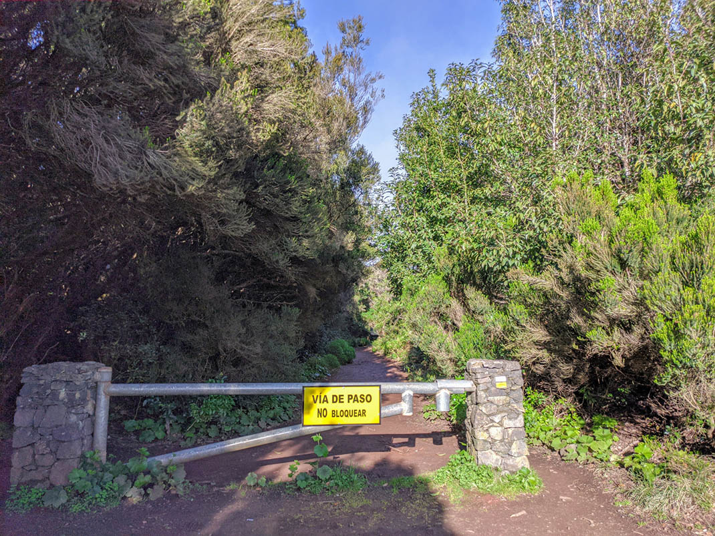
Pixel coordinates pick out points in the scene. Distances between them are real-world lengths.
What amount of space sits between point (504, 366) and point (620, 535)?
178 cm

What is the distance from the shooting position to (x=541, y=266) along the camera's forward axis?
6.57 metres

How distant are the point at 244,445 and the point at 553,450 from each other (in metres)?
4.03

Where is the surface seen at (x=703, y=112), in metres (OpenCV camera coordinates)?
(4.04, -1.82, 5.36)

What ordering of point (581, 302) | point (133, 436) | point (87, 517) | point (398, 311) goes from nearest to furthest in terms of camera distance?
point (87, 517), point (581, 302), point (133, 436), point (398, 311)

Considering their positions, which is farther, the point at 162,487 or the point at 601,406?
the point at 601,406

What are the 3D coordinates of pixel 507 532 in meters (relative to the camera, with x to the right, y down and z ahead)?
(1.31, 2.31, 4.00)

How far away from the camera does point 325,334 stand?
17.3 metres

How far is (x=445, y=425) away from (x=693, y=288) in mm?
4531

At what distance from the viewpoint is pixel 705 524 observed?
3979 millimetres

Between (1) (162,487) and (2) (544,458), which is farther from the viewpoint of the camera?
(2) (544,458)

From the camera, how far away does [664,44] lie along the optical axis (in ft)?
19.7

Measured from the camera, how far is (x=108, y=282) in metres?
7.15

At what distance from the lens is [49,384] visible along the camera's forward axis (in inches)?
176

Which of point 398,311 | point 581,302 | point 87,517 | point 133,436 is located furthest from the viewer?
point 398,311

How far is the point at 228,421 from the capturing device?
740 centimetres

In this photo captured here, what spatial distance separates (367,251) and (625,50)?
24.4 ft

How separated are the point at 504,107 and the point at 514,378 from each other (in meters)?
5.03

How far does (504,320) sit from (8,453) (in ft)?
21.6

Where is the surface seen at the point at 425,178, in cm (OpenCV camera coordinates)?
(143, -189, 969)

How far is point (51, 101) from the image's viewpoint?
16.3 ft

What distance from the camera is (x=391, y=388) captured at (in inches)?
195

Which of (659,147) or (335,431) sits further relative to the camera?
(335,431)
